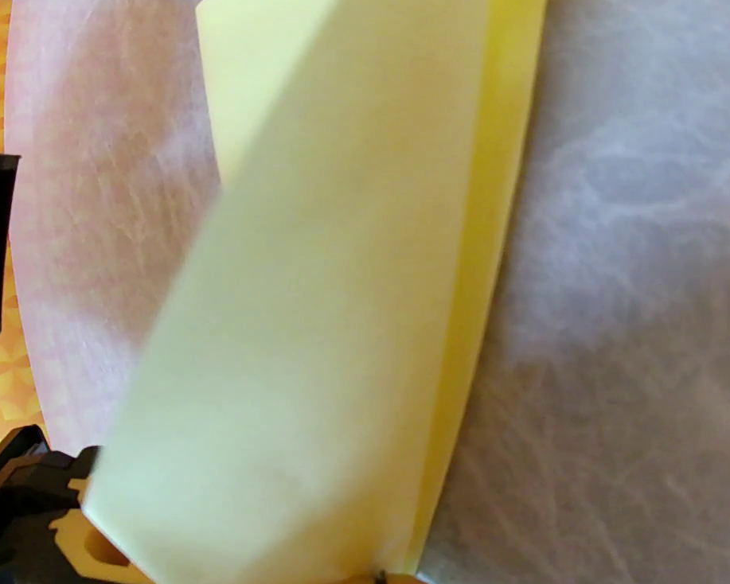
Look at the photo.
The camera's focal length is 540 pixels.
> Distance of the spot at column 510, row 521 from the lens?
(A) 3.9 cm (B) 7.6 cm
(B)
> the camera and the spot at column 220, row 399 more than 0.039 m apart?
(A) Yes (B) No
(A)
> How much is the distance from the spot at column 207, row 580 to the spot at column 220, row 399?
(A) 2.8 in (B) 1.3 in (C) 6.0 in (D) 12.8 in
(B)
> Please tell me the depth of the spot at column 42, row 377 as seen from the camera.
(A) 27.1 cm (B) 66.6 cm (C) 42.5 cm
(C)
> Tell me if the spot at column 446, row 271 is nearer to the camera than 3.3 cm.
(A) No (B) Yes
(A)
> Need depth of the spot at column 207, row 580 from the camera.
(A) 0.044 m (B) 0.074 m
(B)
